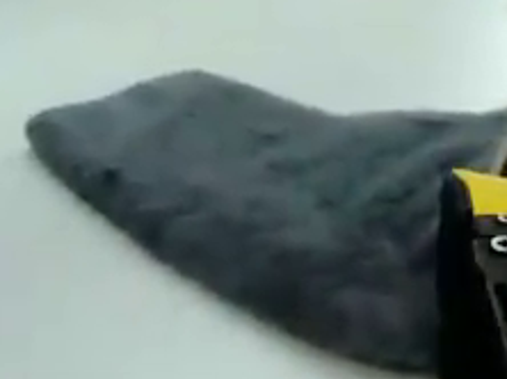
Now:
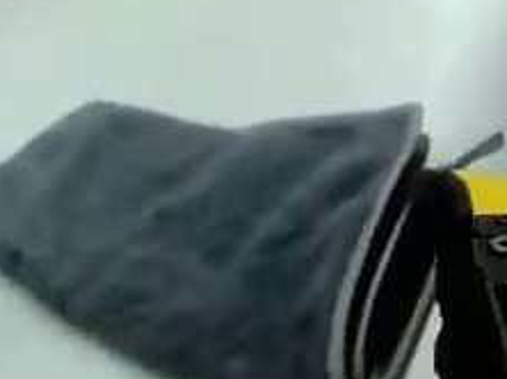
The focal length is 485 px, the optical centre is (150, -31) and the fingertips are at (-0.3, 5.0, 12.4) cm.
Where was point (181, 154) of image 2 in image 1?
[288, 123]
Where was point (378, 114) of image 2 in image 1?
[480, 115]
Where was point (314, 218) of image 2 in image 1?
[422, 185]
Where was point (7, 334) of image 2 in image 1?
[81, 255]
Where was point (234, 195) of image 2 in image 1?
[344, 160]
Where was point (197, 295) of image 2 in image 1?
[311, 235]
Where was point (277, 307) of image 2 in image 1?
[394, 253]
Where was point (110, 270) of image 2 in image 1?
[214, 206]
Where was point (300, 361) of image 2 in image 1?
[416, 302]
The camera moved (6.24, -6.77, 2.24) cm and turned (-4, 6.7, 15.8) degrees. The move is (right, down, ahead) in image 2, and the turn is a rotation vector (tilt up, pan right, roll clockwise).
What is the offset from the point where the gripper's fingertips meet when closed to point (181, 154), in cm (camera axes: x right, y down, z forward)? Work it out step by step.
Same point in image 1: (288, 123)
Lens distortion: significant, but it mostly cancels in the depth
Corrected for the turn = (288, 123) rotated by (4, -6.7, -15.8) degrees = (257, 49)
Disparity in y = 49 - 154 = -105 px
Pixels from centre = 49 - (-31) = 80 px
Depth = (focal length · move down - pixels from centre · move ahead) / disparity = (485 · (-6.77) - 80 · 2.24) / (-105) = (-3283.45 - 179.2) / (-105) = -3462.65 / (-105) = 33.0 cm
Right of the camera ≈ 2.3 cm
Down from the camera ≈ 13.3 cm
Offset = (right, down, depth) - fingertips = (2.3, 13.3, 33.0) - (-0.3, 5.0, 12.4) = (2.6, 8.3, 20.6) cm
Between the fingers? no
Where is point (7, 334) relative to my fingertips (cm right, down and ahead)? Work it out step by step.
Same point in image 1: (81, 255)
Lens distortion: too large to triangulate
Estimated depth ≈ 22.0 cm
Right of the camera ≈ -8.5 cm
Down from the camera ≈ 21.9 cm
Offset = (right, down, depth) - fingertips = (-8.5, 21.9, 22.0) - (-0.3, 5.0, 12.4) = (-8.2, 16.9, 9.6) cm
Between the fingers? no
